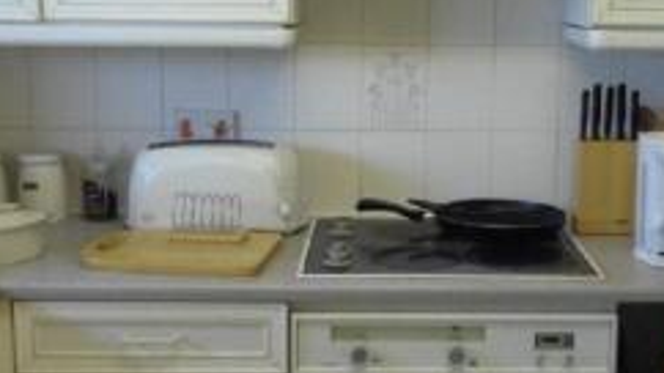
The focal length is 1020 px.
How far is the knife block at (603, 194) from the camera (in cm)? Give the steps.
Endpoints: (606, 139), (601, 235)
Real size ≈ 21.1 cm
Apparent size = √((606 - 601)² + (235 - 139)²) = 96 px
Distance = focal length · real size / apparent size = 1020 · 21.1 / 96 = 224.2 cm
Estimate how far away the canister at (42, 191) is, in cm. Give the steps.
Endpoints: (52, 153), (52, 221)
Real size ≈ 15.8 cm
Apparent size = 221 - 153 = 68 px
Distance = focal length · real size / apparent size = 1020 · 15.8 / 68 = 237.0 cm
